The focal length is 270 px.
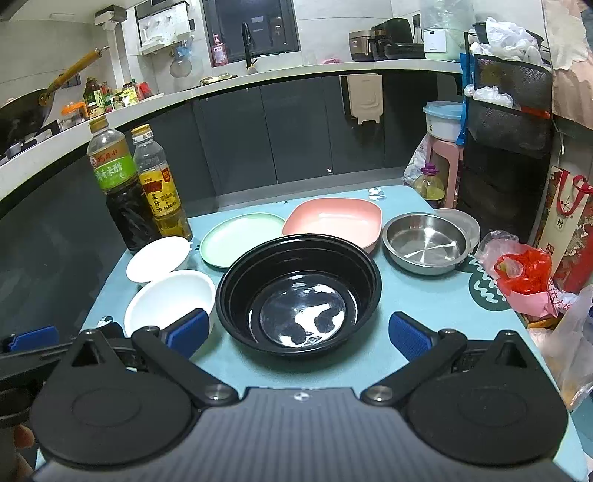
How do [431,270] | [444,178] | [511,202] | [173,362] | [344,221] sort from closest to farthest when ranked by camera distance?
[173,362], [431,270], [344,221], [511,202], [444,178]

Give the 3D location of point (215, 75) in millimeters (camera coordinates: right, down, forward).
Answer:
(-571, -1176, 1576)

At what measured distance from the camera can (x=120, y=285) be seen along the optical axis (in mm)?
373

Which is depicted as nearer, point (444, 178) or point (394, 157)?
point (444, 178)

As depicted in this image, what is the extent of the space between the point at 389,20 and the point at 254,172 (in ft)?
3.91

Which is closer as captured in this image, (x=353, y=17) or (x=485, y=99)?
(x=485, y=99)

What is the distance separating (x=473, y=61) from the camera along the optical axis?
631 mm

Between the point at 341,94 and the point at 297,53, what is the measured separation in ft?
2.08

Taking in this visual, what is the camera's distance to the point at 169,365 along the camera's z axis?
2.53 inches

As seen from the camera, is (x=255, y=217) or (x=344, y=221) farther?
(x=255, y=217)

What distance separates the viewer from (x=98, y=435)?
3.3 centimetres

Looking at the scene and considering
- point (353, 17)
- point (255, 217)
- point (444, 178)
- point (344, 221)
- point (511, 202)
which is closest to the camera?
point (344, 221)

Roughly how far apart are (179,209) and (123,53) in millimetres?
1522

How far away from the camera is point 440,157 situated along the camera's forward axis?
1.00 meters

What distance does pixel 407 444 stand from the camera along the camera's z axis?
0.04 metres

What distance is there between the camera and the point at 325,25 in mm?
1448

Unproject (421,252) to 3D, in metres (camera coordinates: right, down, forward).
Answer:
(0.162, 0.009, 0.340)

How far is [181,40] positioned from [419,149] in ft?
5.21

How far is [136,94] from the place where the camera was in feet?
3.62

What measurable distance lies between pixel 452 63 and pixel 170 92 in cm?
174.2

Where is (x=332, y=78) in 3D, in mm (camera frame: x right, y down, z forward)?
(175, -864, 1234)

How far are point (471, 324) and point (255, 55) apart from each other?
2.00 m

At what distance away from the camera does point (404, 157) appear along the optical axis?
1.51m
